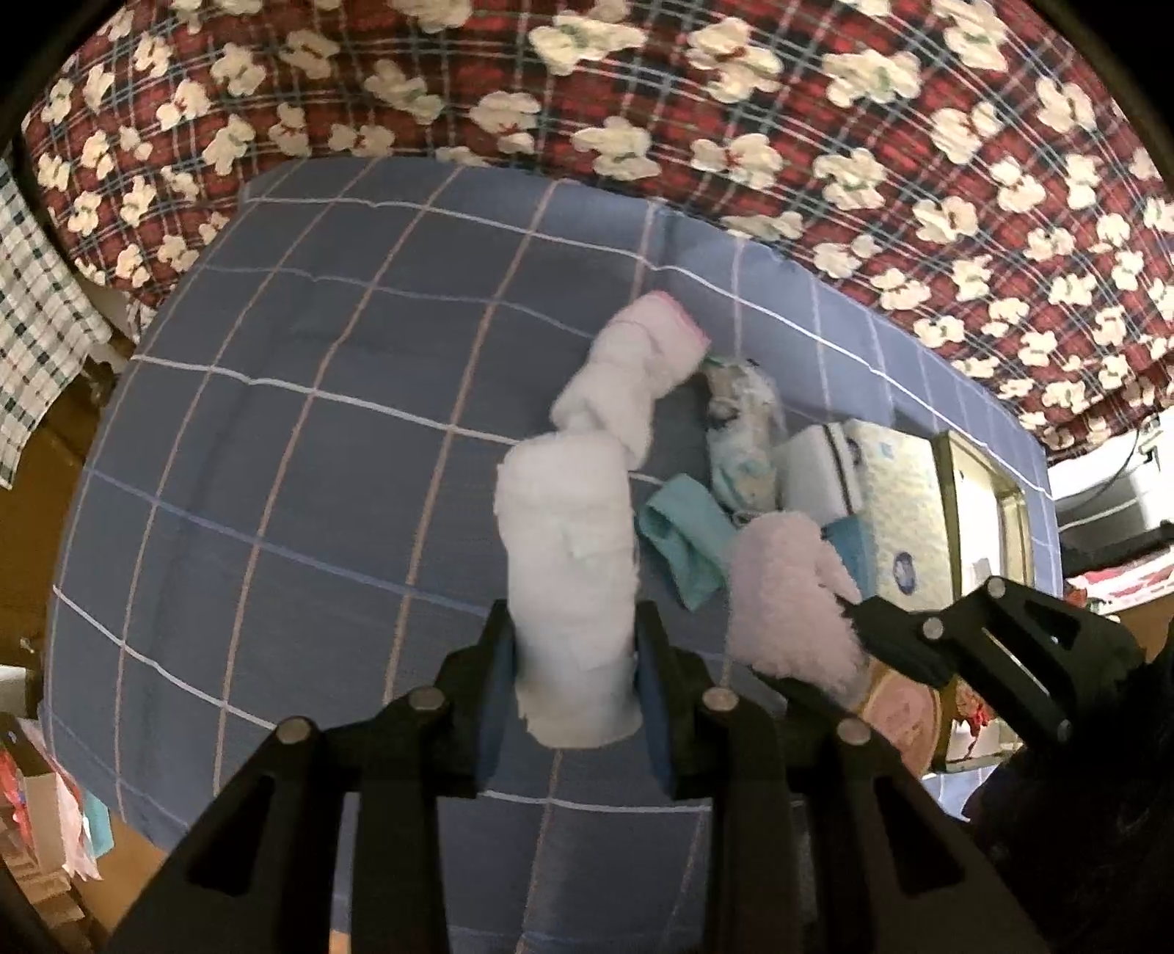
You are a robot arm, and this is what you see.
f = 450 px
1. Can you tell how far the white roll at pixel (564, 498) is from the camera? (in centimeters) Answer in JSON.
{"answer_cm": 10.5}
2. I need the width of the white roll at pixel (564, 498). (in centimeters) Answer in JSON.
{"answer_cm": 3.2}
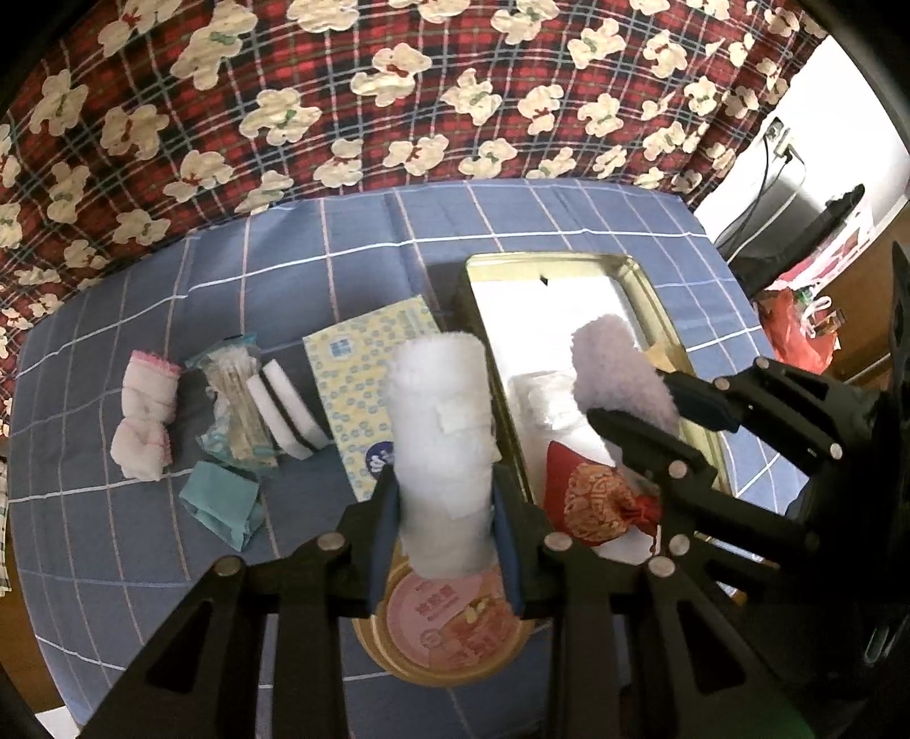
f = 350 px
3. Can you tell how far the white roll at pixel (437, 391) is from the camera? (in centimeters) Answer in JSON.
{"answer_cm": 10.4}
